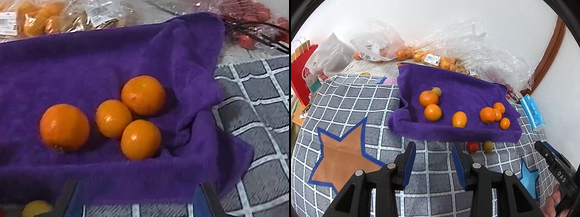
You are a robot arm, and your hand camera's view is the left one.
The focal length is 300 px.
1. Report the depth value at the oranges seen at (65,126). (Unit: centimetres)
24.0 centimetres
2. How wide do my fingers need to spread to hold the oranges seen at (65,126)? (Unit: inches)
1.7 inches
